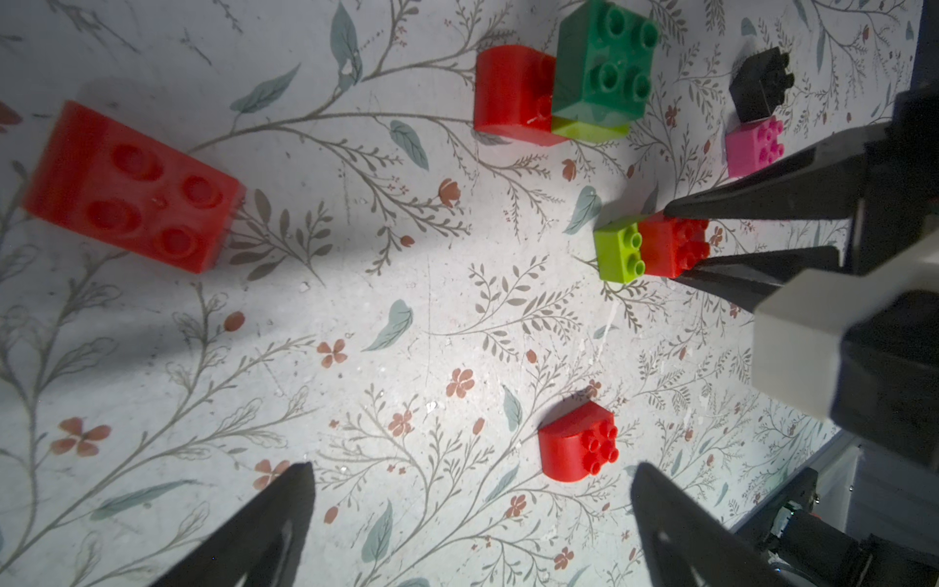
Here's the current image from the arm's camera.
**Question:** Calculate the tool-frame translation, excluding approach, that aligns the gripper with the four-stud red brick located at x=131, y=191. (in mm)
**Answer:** left: 98 millimeters, then up: 69 millimeters

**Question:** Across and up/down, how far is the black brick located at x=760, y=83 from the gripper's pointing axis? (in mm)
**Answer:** right: 210 millimeters, then up: 107 millimeters

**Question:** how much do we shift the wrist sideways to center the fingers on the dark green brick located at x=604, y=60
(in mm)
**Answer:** right: 50 millimeters

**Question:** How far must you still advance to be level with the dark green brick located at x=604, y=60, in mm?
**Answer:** 81 millimeters

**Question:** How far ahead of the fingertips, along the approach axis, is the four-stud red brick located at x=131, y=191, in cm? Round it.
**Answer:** 4 centimeters

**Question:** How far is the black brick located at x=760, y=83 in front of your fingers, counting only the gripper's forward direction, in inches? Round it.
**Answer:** 8 inches

